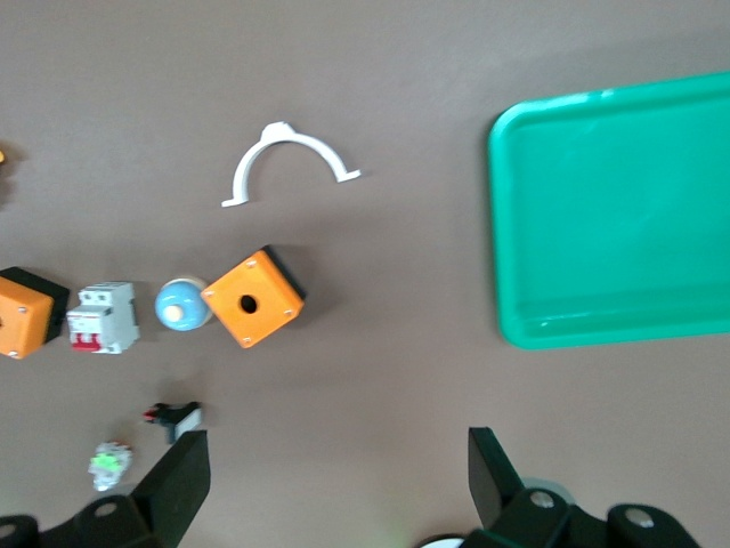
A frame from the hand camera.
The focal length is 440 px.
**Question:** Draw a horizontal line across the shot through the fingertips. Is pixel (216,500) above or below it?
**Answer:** below

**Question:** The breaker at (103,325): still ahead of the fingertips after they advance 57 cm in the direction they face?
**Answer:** no

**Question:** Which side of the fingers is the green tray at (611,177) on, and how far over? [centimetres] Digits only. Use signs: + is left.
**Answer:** -27.2

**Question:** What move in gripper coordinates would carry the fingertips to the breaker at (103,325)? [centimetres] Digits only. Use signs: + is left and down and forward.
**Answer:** [+27.8, +3.3, +32.1]

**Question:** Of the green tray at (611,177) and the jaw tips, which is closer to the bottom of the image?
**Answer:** the jaw tips

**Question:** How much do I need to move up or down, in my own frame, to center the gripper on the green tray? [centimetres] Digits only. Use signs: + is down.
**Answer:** -12.8

